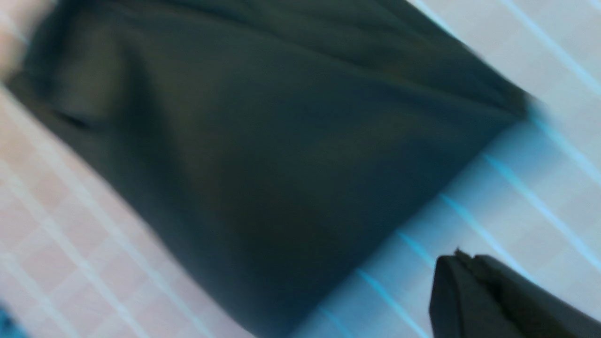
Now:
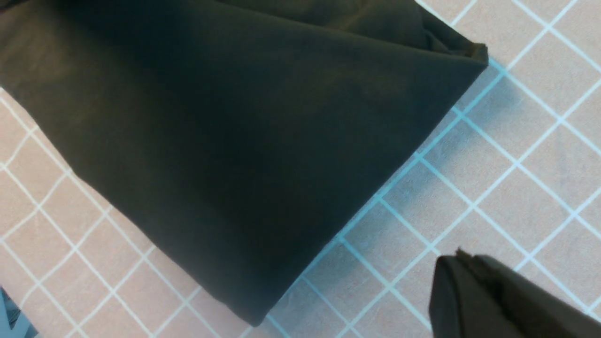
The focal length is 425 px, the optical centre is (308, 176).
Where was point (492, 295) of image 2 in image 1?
on the gripper
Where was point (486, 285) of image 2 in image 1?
on the gripper
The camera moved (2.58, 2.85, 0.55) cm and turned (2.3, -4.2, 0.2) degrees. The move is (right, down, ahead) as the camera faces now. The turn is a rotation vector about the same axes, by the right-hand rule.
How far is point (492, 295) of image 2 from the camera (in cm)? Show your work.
Match in image 1: it moves with the camera, so can't triangulate
Depth: about 9.1 cm
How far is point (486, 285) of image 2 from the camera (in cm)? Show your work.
Match in image 1: it moves with the camera, so can't triangulate
Depth: about 9.3 cm
